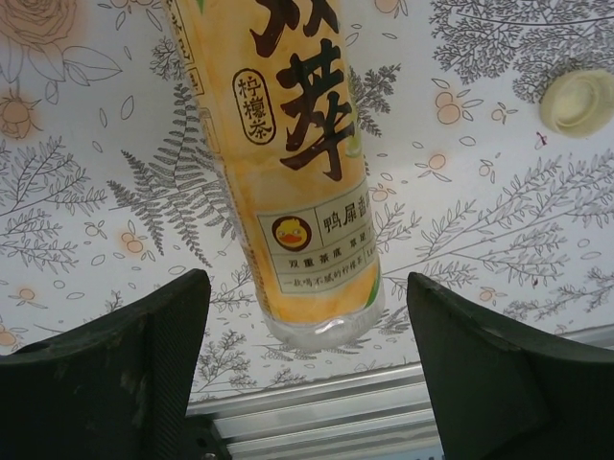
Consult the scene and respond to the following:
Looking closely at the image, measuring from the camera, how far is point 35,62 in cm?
17.0

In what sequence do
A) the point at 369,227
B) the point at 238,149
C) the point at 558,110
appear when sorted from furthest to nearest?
the point at 558,110
the point at 369,227
the point at 238,149

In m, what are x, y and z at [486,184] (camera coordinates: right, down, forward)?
(0.099, -0.025, 0.201)

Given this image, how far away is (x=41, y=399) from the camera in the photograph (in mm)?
59

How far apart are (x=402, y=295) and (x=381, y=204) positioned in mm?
64

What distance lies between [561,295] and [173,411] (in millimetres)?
238

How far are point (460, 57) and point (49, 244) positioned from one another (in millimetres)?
238

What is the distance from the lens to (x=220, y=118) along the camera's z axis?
5.09 inches

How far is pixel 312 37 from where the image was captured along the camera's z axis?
0.391ft

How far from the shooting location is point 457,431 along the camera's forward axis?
0.098 metres

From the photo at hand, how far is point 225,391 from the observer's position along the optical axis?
0.875 ft

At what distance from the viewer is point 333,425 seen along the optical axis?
0.287 metres

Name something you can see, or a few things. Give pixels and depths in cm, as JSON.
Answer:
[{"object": "pale yellow cap", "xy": [577, 101], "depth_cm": 18.0}, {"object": "amber bottle", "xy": [297, 164], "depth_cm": 13.1}]

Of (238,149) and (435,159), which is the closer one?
(238,149)

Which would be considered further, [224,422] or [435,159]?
[224,422]

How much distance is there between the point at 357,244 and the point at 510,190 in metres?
0.106

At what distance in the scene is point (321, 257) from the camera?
0.147 meters

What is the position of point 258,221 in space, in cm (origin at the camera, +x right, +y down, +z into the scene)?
(-1.7, -0.3, 14.5)
